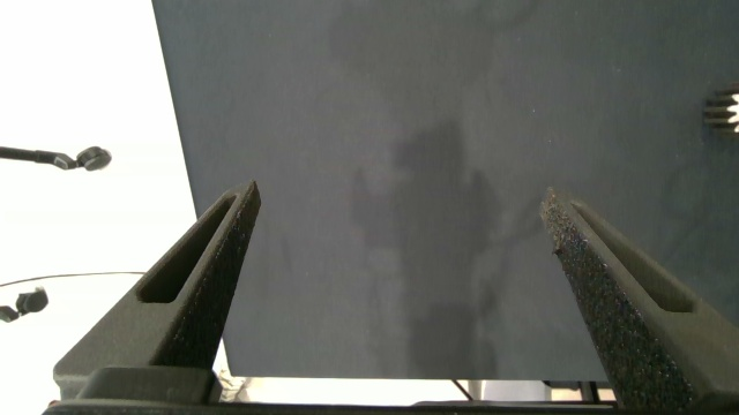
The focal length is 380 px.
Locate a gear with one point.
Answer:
[723,108]

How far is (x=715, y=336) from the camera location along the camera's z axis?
0.236 ft

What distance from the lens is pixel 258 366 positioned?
0.399 m

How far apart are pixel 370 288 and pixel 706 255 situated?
0.285 m

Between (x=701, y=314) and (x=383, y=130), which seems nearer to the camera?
(x=701, y=314)

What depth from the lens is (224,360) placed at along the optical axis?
405mm

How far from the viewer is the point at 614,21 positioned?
0.925ft

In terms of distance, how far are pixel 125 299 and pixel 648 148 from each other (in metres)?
0.357

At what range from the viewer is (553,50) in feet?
0.958

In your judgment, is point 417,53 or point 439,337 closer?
point 417,53

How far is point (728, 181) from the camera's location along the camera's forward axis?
0.292m

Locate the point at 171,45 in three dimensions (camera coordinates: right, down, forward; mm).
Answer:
(-179, -147, 337)

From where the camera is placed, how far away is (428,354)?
1.196 feet

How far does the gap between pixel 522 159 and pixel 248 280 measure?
0.927ft

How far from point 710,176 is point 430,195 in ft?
0.722

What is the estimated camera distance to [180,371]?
63 millimetres

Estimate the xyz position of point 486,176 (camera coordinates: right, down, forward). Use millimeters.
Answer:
(100, -26, 321)

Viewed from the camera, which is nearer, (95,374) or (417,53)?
(95,374)
